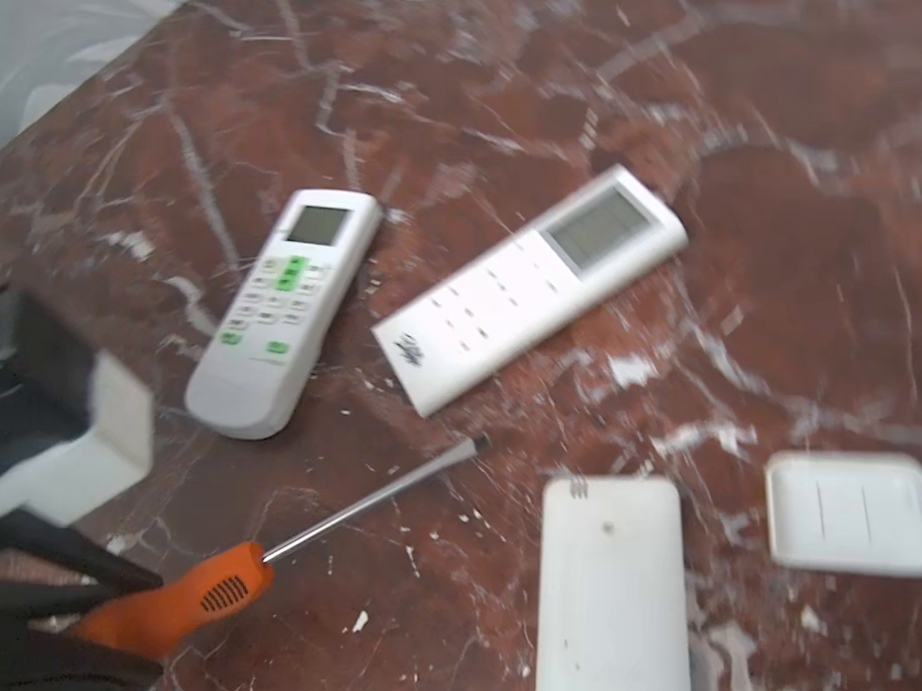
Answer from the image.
What's the real length of the long white remote at (246, 385), longest dimension in inches? Reply in plain English.
Answer: It measures roughly 5.8 inches.
Compute the norm of the vector from the screwdriver at (141, 622) to the long white remote at (246, 385). Answer in inches. Reply in plain English.
Answer: About 4.6 inches apart.
